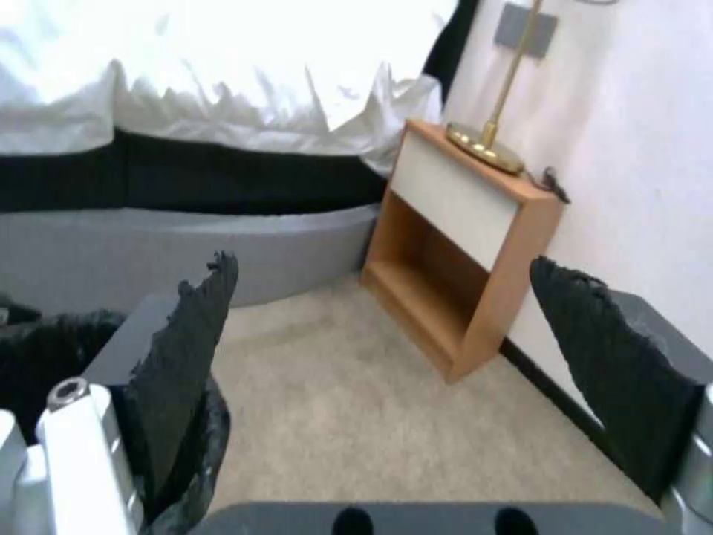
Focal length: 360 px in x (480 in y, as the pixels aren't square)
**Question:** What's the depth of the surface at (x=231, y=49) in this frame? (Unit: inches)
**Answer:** 26.6 in

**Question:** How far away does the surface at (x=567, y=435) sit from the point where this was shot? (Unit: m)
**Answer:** 1.029 m

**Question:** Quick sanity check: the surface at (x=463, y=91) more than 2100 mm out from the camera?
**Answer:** Nope

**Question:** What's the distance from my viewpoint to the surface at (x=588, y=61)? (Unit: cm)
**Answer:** 100.6 cm

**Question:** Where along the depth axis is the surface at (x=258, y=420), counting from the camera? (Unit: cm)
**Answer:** 72.2 cm

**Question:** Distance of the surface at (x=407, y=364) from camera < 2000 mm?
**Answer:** Yep

